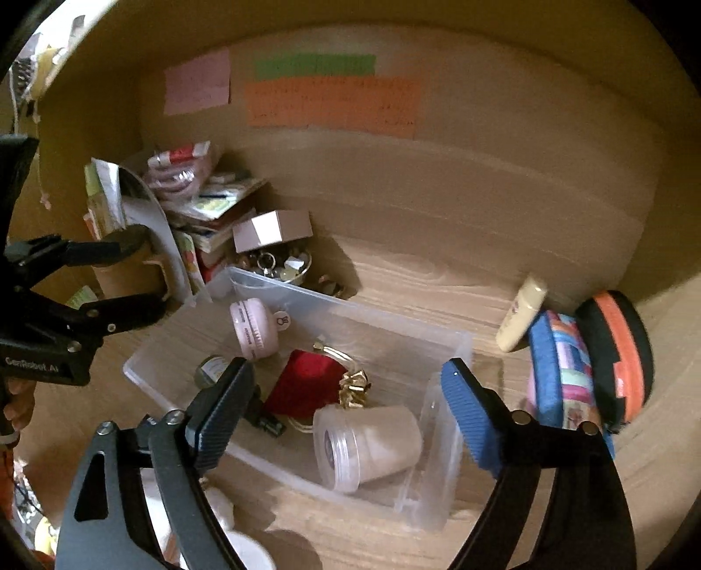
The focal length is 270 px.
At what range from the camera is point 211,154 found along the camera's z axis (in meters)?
0.276

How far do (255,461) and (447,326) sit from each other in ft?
0.939

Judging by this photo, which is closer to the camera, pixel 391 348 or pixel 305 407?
pixel 305 407

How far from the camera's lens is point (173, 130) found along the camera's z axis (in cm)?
31.0

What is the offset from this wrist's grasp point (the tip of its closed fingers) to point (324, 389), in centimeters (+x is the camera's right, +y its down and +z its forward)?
(-2.0, 4.9, 10.1)

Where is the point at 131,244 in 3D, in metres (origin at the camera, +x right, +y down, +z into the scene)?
(-0.246, -0.056, 0.237)

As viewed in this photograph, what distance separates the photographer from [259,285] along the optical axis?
27.1 cm

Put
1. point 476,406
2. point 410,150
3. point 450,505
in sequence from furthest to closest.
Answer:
point 410,150, point 450,505, point 476,406

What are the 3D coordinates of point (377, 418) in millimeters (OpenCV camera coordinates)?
(22, 85, 170)

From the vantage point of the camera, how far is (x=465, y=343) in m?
0.210

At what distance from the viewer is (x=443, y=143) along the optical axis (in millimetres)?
232

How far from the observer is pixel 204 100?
27.0cm

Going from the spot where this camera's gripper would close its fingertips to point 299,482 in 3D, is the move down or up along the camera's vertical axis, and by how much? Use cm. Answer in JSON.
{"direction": "down", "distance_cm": 6.8}

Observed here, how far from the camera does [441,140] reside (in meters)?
0.231

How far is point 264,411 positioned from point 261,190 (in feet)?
0.898

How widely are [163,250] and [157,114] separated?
0.861 feet

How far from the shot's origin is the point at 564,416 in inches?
6.34

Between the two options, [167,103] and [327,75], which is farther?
[167,103]

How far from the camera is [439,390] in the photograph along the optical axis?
24.0cm

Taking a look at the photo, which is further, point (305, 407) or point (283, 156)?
point (283, 156)

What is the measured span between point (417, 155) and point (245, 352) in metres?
0.260

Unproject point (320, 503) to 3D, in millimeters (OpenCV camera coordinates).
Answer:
(-20, 166, 167)

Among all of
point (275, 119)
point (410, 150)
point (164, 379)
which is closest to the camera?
point (164, 379)

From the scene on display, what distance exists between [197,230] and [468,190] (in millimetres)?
305

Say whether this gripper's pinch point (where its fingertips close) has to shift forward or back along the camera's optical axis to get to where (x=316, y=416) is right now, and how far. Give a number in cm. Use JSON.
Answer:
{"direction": "forward", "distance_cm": 5.5}

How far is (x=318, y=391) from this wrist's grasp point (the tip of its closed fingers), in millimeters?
115

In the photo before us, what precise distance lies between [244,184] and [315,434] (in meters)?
0.282
